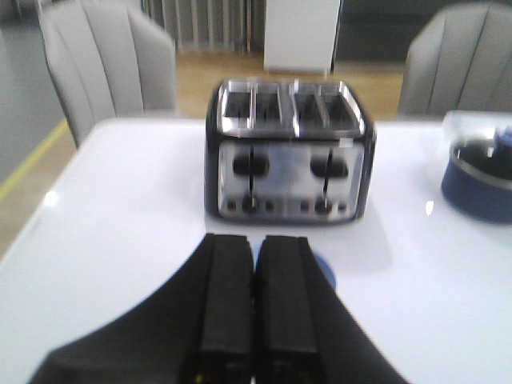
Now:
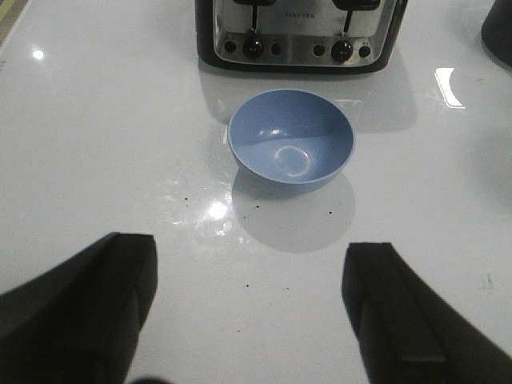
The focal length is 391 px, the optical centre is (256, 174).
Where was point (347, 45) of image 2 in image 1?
[327, 203]
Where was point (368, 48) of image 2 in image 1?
[344, 205]
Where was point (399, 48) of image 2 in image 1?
[372, 202]
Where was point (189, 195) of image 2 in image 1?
hidden
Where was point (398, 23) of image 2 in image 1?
[366, 186]
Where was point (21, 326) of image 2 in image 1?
on the gripper
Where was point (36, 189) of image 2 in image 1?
[60, 336]
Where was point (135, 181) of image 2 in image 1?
hidden
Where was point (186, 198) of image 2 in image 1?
hidden
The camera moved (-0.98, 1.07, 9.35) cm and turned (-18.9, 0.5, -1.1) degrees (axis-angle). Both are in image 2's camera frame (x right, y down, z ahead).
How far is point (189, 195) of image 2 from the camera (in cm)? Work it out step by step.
Match in image 1: hidden, so can't triangulate
Estimated depth ≈ 43.3 cm
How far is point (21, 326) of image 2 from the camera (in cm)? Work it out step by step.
Match in image 1: it moves with the camera, so can't triangulate
Estimated depth ≈ 6.9 cm
